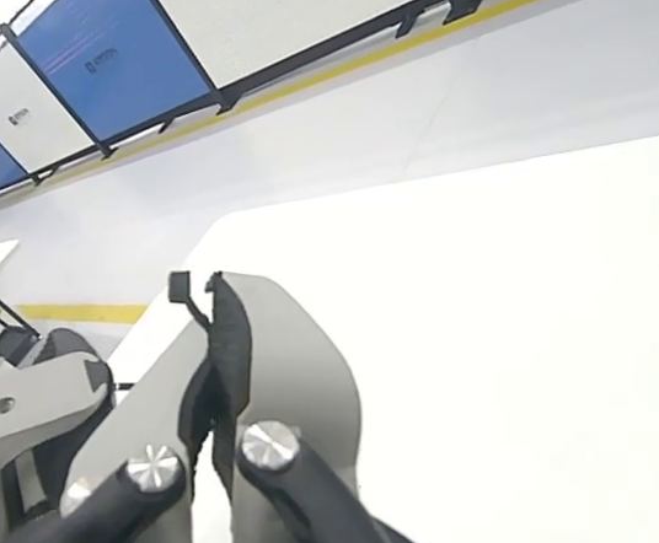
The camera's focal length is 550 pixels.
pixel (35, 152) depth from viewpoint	4.23 m
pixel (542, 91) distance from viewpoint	1.82 m
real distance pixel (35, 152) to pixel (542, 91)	3.91 m
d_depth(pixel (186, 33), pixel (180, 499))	2.93 m
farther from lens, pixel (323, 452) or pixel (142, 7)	Pixel (142, 7)
